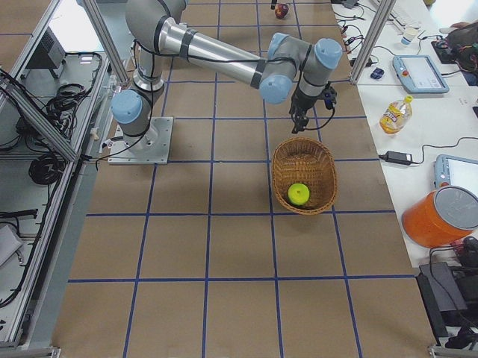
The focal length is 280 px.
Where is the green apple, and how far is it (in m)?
(299, 194), 1.010 m
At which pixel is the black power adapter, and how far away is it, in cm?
(399, 157), 125.5 cm
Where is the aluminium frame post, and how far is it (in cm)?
(383, 16), 110.2 cm
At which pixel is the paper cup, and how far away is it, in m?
(411, 32), 1.632 m
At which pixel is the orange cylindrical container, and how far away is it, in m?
(442, 215), 0.919 m
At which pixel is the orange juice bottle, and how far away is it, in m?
(397, 112), 1.263 m
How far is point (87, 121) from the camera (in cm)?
216.1
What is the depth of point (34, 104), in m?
1.584
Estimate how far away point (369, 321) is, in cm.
87.8
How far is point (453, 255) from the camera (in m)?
1.052
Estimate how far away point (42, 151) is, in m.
1.976
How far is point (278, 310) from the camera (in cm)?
89.8
